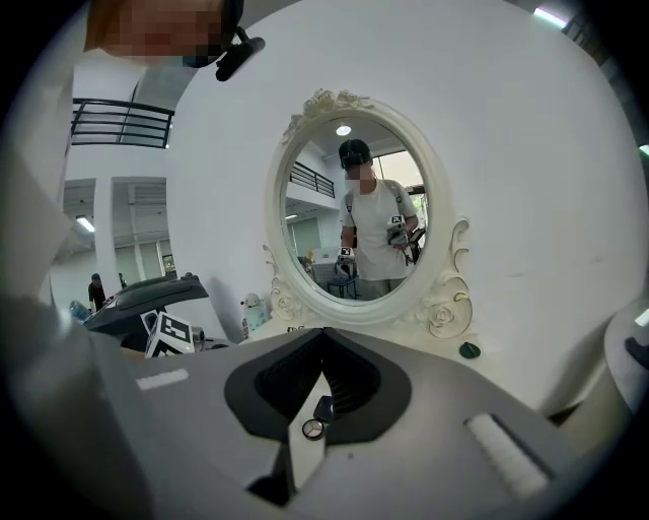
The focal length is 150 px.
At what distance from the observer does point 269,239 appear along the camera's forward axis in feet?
1.75

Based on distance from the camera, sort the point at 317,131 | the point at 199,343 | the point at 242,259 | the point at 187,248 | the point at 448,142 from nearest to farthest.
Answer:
the point at 199,343 → the point at 448,142 → the point at 317,131 → the point at 242,259 → the point at 187,248

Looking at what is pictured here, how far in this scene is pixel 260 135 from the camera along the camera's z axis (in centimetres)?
48.6

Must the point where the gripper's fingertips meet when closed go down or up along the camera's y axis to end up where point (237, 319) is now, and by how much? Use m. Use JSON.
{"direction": "down", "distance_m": 0.333}

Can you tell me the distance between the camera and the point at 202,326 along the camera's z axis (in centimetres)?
61.3

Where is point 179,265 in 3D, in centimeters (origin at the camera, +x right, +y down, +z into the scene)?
(-153.6, 10.9, 129.3)

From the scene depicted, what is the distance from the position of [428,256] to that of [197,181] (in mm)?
1312

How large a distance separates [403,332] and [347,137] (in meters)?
0.58

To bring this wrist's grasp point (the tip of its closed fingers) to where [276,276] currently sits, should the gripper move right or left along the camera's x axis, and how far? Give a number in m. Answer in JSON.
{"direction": "left", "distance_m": 0.167}

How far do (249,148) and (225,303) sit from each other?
0.88 metres

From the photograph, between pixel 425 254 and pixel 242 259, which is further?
pixel 242 259

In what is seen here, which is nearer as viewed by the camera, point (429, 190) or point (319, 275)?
point (429, 190)

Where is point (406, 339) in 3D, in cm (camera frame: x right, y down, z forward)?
(23.5, 23.8, 37.0)

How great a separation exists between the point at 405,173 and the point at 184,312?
997mm

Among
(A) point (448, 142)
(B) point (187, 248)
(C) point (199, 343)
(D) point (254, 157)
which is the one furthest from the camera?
(B) point (187, 248)

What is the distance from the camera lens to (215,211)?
719 millimetres

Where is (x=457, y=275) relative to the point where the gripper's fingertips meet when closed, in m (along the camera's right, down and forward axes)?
(0.320, -0.006, 0.181)

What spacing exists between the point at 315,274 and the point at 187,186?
1304 millimetres

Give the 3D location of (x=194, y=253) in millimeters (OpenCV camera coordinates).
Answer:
(-1024, -16, 1010)

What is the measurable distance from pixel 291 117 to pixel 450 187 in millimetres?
496

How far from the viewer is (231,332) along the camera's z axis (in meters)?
0.92

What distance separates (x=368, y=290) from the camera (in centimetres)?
44.6

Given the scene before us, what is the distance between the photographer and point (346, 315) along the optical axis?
1.447 feet

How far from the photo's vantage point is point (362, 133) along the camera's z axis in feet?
1.18

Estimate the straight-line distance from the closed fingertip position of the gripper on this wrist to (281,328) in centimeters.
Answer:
52.7

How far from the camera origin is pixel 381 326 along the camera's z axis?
1.315 feet

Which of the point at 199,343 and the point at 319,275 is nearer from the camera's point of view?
the point at 199,343
